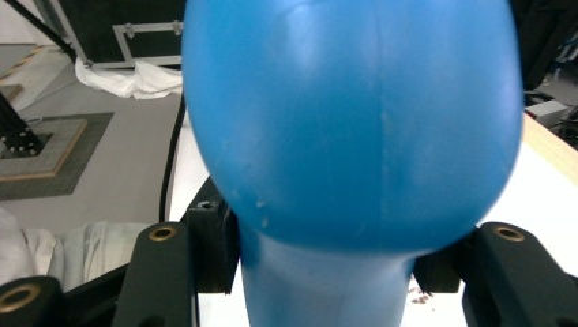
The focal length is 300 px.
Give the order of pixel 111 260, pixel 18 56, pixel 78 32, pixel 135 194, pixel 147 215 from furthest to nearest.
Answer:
pixel 18 56 > pixel 78 32 > pixel 135 194 > pixel 147 215 > pixel 111 260

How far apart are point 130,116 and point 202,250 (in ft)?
5.889

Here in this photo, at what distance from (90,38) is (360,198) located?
84.15 inches

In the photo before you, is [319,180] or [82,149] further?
[82,149]

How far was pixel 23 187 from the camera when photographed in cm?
125.3

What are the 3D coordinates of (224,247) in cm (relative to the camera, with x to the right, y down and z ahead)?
(-1.6, 2.1, 7.3)

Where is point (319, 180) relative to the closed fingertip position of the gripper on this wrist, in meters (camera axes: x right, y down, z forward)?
(-0.004, -0.004, -0.065)

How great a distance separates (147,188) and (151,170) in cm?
10.6

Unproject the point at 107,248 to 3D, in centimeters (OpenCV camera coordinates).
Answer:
(-27.6, 13.0, 44.7)

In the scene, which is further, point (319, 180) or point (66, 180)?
point (66, 180)

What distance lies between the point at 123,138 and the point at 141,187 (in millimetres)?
386

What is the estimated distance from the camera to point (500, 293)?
54 millimetres

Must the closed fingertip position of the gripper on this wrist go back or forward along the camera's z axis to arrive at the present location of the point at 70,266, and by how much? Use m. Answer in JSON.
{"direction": "forward", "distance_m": 0.294}

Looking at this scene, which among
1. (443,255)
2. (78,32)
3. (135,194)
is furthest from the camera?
(78,32)

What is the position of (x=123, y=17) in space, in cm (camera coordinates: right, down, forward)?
(-91.2, -80.7, 162.4)

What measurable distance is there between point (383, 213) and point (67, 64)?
8.837 ft

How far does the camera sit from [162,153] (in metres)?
1.406

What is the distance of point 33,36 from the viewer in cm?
242.4

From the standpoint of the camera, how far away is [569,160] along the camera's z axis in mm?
421

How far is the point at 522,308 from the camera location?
0.156 ft

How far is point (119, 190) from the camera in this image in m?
1.237

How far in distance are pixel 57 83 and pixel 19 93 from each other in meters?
0.204

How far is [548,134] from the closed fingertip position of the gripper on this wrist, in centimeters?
55.3

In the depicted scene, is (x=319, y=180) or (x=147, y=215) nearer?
(x=319, y=180)

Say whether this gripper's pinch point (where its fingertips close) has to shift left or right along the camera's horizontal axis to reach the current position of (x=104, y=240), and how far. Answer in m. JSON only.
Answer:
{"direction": "left", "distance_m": 0.296}

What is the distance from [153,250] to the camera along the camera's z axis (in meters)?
0.062

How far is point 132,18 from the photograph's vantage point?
1.635 metres
